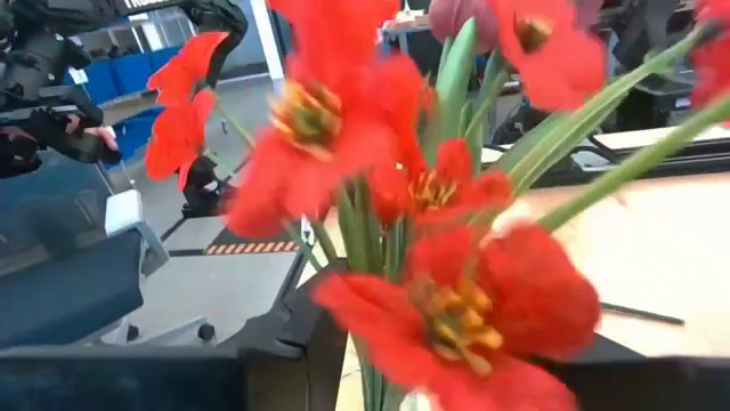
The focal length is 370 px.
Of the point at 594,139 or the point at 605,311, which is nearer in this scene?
the point at 605,311

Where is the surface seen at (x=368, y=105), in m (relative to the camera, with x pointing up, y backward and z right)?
(0.020, -0.072, 0.000)

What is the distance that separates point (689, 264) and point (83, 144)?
69.5cm

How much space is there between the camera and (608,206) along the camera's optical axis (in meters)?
0.492

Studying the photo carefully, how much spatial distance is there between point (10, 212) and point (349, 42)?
186.6 cm

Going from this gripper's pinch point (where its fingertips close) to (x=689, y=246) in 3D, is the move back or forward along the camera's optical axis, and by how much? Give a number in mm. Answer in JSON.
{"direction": "forward", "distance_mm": 292}

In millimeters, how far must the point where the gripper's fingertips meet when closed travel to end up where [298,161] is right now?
52

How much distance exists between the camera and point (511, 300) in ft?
0.198

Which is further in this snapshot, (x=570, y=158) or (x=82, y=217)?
(x=82, y=217)

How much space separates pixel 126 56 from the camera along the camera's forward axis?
3.082 m

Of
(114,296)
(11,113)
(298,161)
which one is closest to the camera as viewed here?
(298,161)

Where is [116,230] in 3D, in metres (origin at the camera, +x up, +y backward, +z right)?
(-0.067, -1.124, -0.771)

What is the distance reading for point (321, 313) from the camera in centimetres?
7.0

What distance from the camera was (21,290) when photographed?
1.240m

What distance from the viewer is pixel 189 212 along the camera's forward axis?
26.66 inches

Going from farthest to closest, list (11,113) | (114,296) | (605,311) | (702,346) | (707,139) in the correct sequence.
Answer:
(114,296) → (707,139) → (11,113) → (605,311) → (702,346)

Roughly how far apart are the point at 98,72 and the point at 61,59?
318.0 centimetres

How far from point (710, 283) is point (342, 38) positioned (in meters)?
0.451

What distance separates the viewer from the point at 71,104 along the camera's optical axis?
40.6 cm

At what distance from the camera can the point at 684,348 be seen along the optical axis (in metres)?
0.302

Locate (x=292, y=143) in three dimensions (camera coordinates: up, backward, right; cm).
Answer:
(1.3, -7.2, -1.5)

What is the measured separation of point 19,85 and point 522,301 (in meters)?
0.548

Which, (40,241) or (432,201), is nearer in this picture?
(432,201)

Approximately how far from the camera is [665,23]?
0.942 ft

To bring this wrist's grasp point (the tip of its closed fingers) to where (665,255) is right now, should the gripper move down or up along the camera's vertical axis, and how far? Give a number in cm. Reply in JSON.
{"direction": "down", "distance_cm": 3.2}

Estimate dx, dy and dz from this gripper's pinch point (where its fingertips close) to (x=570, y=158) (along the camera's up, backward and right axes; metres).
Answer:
(0.097, -0.465, 0.309)

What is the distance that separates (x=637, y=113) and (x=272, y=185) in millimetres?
2448
